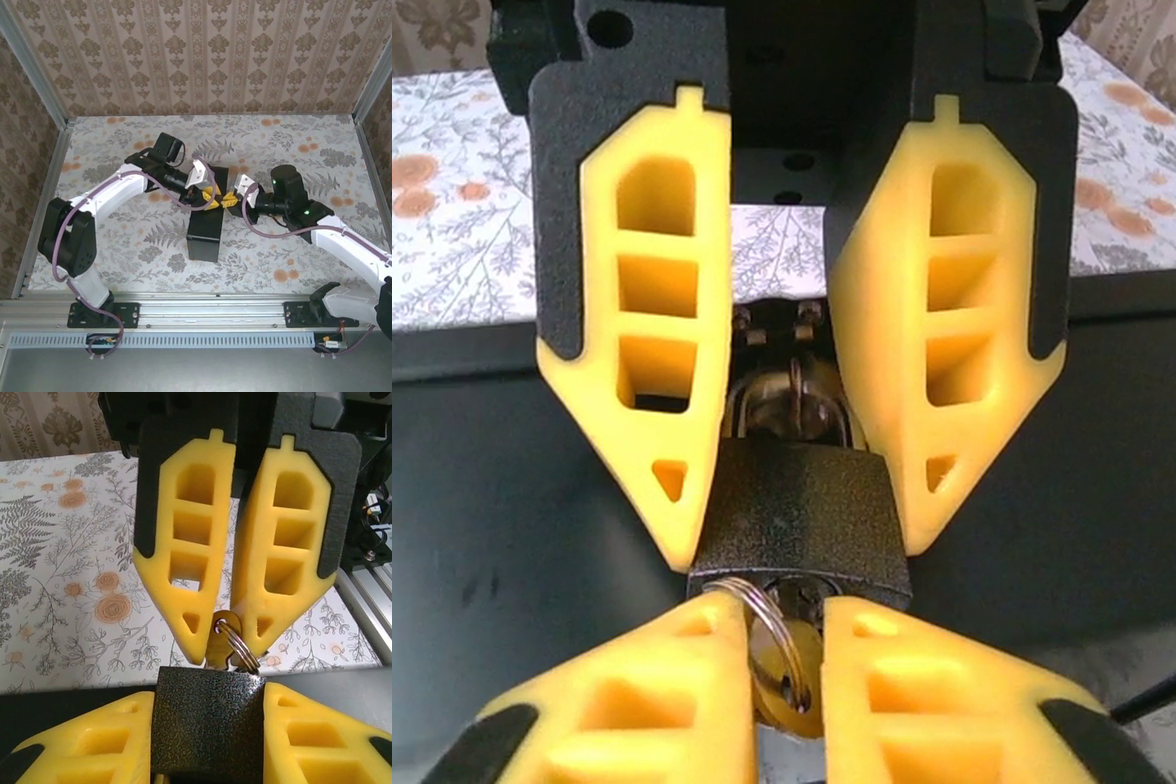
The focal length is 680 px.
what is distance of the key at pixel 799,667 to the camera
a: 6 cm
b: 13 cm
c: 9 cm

c

